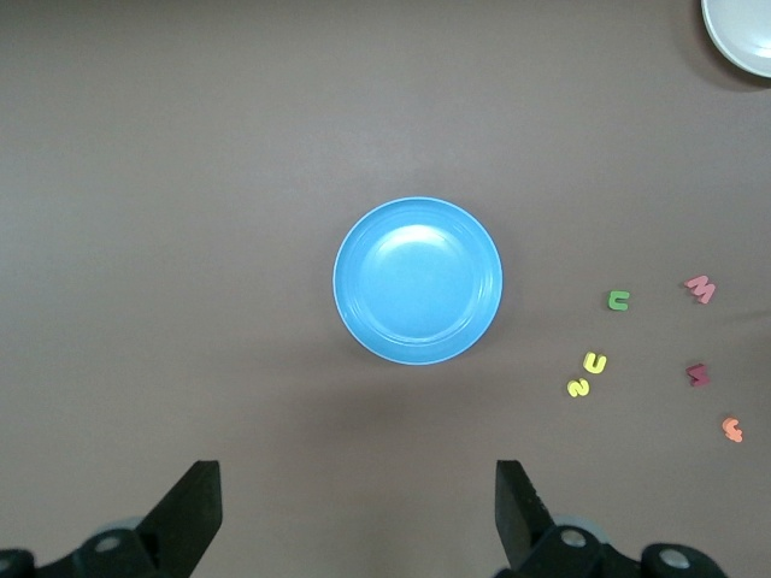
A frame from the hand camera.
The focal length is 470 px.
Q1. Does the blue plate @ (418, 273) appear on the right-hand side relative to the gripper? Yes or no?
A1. yes

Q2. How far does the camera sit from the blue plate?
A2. approx. 56.3 cm

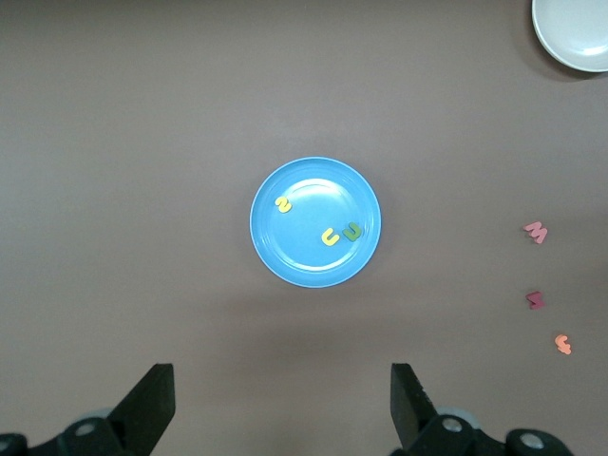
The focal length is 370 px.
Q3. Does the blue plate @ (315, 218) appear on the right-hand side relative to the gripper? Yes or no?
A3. yes

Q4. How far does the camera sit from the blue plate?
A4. approx. 57.2 cm

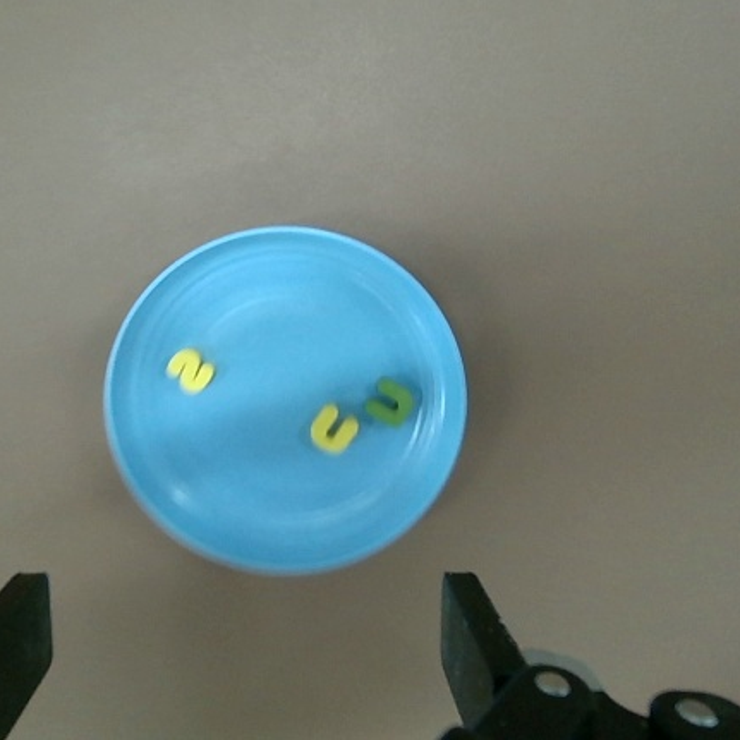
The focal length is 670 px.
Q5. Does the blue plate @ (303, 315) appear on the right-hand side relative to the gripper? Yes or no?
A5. yes

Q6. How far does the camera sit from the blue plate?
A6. approx. 37.3 cm

